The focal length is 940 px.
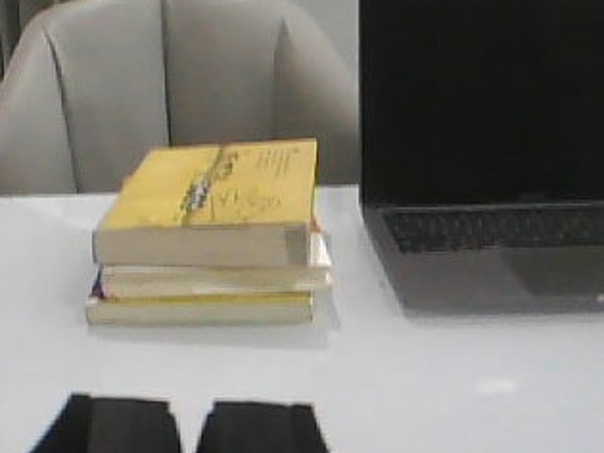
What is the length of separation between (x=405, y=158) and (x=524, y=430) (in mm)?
366

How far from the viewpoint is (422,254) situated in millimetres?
727

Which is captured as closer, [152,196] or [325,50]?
[152,196]

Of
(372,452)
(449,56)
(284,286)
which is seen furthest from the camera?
(449,56)

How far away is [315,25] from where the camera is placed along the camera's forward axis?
47.00 inches

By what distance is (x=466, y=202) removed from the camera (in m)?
0.841

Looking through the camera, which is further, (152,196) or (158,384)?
(152,196)

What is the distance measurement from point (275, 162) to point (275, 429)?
64.9 centimetres

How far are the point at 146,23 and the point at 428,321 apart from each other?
680 millimetres

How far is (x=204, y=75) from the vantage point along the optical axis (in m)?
1.169

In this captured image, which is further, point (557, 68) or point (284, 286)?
point (557, 68)

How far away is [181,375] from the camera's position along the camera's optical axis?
0.560m

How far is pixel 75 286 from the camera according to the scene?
690mm

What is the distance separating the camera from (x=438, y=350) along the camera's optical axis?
1.952ft

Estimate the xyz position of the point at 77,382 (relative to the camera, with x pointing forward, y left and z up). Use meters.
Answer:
(0.550, 0.134, -0.094)

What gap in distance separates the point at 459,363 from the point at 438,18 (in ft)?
1.140

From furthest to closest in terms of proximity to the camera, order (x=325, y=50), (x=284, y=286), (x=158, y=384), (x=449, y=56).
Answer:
(x=325, y=50) > (x=449, y=56) > (x=284, y=286) > (x=158, y=384)

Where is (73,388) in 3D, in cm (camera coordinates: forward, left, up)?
(54.4, 13.5, -9.6)

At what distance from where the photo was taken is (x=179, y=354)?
587 millimetres

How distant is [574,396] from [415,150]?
33.4 centimetres

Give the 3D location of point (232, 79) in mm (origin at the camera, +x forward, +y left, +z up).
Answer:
(1165, 85, 181)

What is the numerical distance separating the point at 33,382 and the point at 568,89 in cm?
52.1

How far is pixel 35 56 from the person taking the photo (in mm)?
1102
